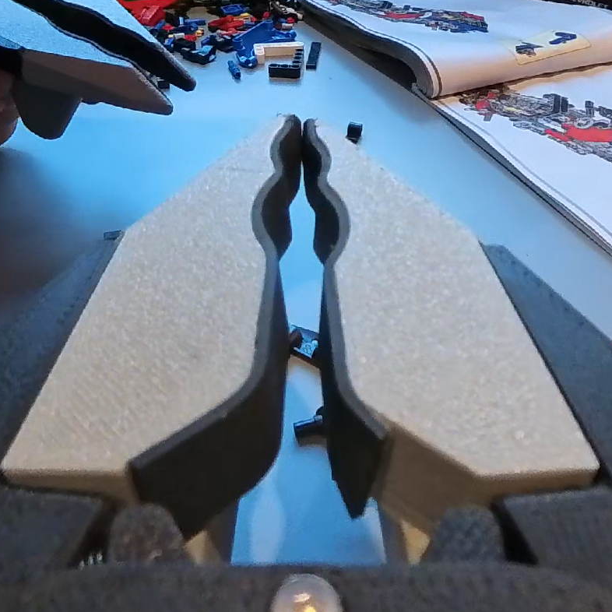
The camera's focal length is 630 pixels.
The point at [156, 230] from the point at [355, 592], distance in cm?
6.0
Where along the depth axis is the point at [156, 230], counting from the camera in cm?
9.7
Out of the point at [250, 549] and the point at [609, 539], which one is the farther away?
point at [250, 549]
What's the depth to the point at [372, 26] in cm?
44.4
